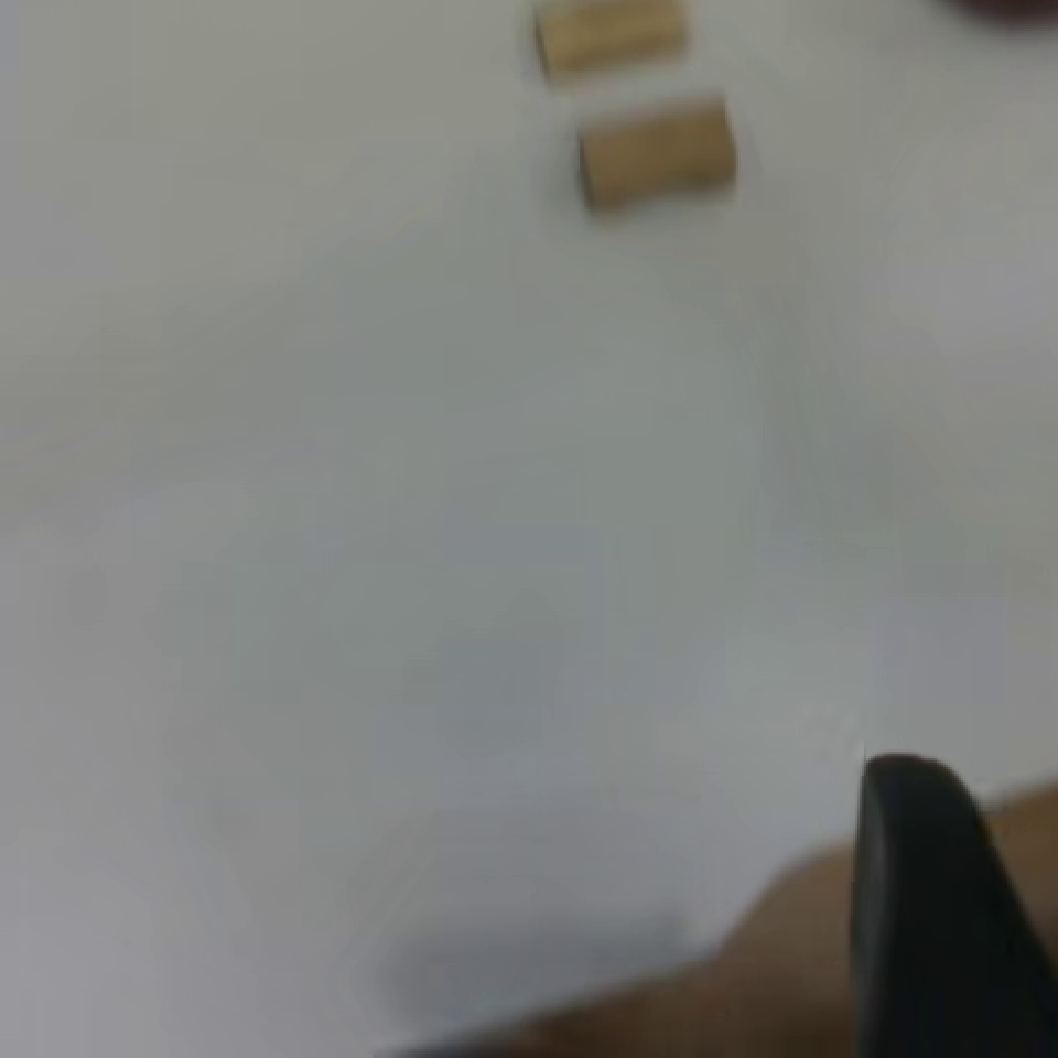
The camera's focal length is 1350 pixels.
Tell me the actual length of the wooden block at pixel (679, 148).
About 0.062 m.

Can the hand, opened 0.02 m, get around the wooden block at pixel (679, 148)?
No.

